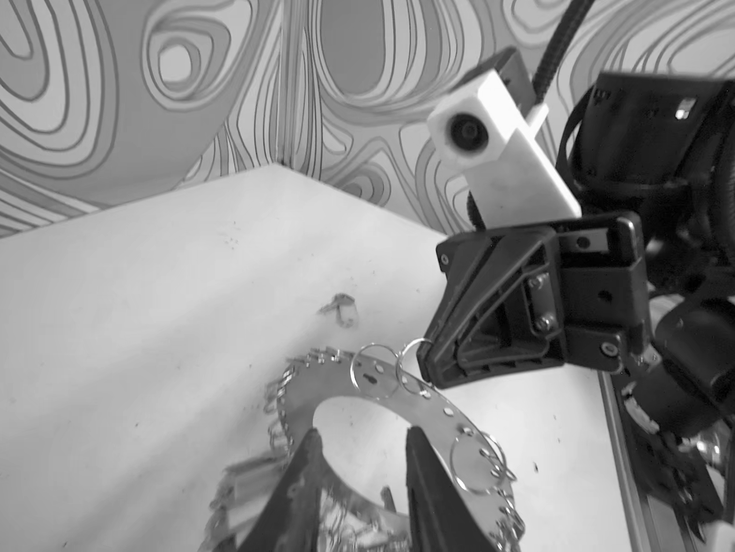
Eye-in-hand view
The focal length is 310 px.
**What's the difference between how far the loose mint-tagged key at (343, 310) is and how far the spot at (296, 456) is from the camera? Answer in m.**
0.310

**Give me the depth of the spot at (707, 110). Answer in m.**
0.161

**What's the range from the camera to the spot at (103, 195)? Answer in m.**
0.485

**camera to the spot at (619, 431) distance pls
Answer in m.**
0.345

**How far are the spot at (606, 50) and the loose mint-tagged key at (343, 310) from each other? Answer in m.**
0.542

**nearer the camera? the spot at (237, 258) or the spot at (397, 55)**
spot at (237, 258)

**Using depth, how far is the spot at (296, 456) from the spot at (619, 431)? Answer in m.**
0.414

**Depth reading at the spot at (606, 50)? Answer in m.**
0.470

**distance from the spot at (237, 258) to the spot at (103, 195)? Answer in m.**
0.261

